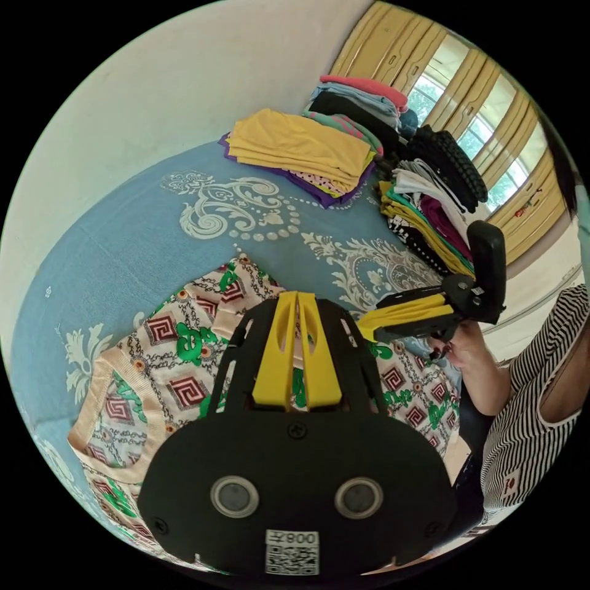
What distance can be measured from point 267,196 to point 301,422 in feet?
1.689

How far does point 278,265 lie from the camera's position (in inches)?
13.44

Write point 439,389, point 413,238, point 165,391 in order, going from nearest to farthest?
point 165,391, point 439,389, point 413,238

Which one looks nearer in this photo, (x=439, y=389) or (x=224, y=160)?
(x=439, y=389)

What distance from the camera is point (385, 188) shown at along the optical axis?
1.998ft

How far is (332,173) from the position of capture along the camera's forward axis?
0.409 metres

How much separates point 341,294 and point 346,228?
0.230 meters

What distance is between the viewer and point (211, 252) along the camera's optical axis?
310 millimetres

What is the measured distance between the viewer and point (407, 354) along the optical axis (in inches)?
13.34

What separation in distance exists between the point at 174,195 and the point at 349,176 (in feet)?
1.598

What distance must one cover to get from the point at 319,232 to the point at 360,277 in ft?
0.503

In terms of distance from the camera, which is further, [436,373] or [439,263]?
[439,263]

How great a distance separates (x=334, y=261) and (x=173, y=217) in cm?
39.7

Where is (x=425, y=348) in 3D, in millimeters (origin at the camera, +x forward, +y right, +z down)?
(365, 329, 128)

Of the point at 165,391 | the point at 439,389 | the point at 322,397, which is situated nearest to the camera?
the point at 322,397

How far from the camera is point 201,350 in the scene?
0.230 metres

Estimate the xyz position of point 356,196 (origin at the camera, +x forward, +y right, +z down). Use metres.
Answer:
(0.590, 0.226, -0.408)

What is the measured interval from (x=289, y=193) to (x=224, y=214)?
21.9 cm

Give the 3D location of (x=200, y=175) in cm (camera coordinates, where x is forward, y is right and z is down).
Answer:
(40.0, -30.5, -38.4)

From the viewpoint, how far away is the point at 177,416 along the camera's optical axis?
0.577 ft

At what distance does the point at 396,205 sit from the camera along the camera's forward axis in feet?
1.574

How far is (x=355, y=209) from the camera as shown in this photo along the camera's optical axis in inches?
21.06

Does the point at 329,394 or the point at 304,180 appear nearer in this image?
the point at 329,394
